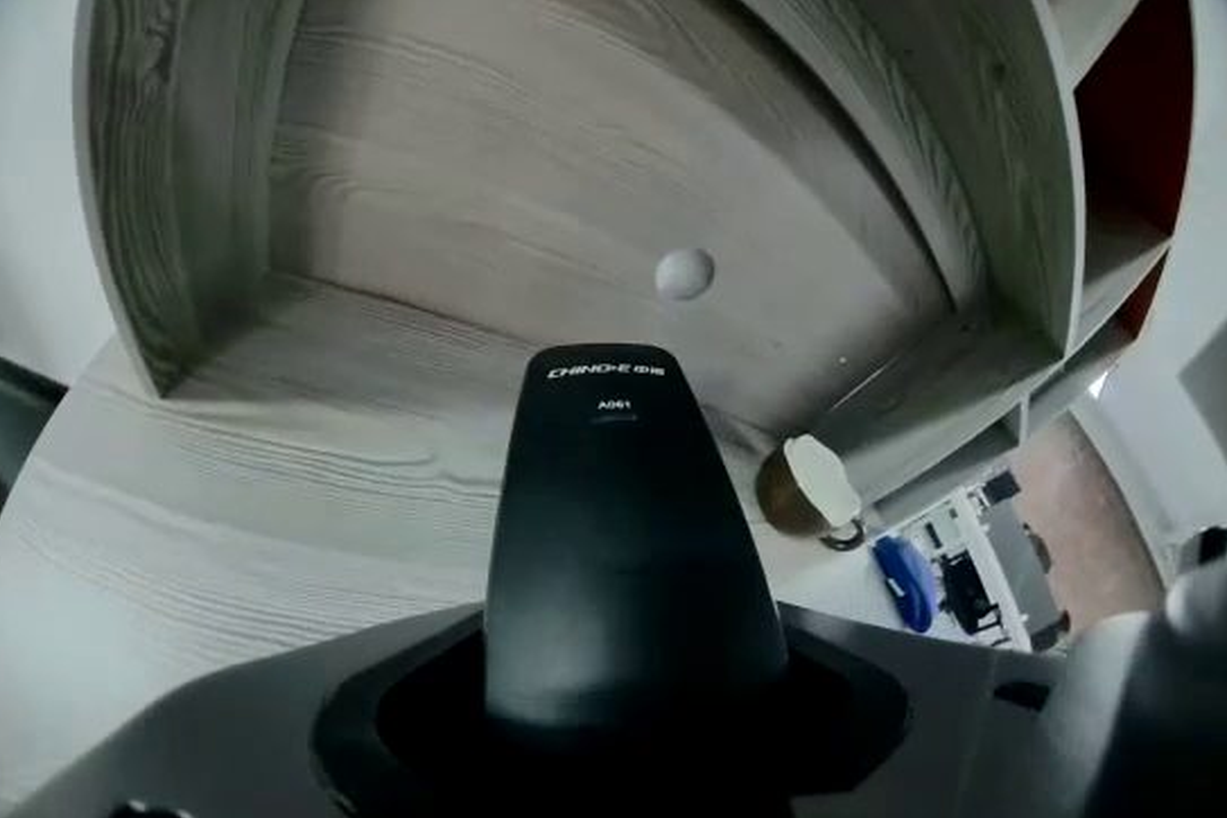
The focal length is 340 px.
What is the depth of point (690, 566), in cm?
9.1
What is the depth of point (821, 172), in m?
0.189
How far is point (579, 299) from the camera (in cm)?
25.6
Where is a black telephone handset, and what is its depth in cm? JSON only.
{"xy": [627, 527], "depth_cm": 9.7}
